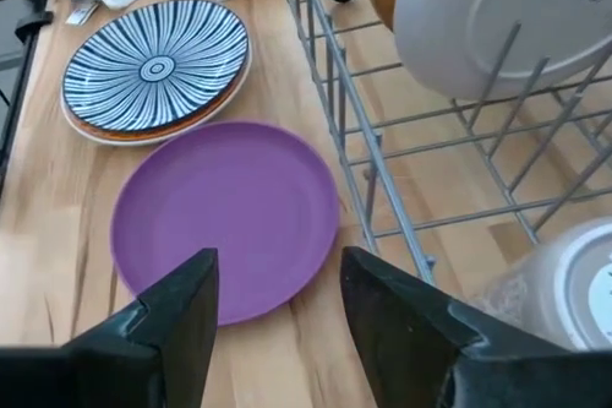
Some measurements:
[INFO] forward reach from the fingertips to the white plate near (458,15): 15.9cm
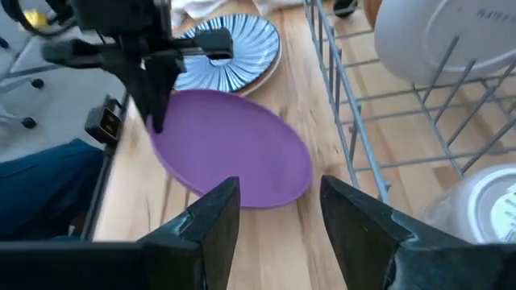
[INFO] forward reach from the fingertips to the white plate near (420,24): 15.8cm
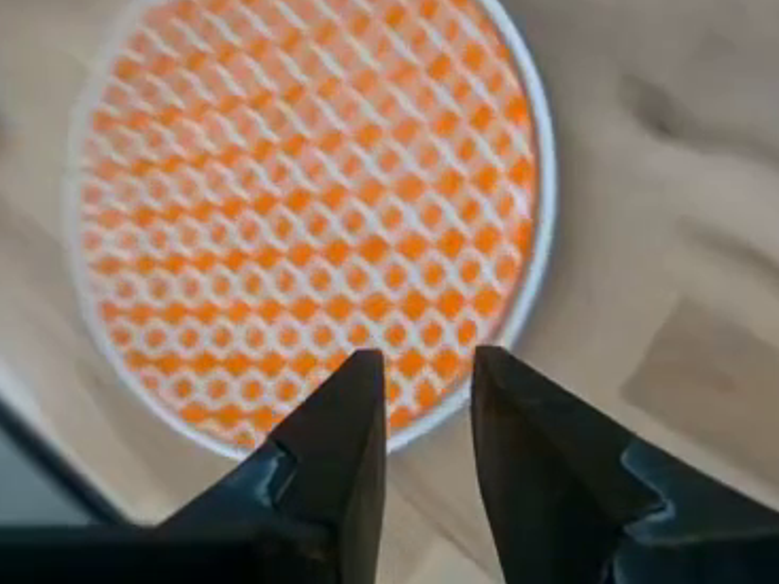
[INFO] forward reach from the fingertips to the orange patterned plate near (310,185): 17.9cm
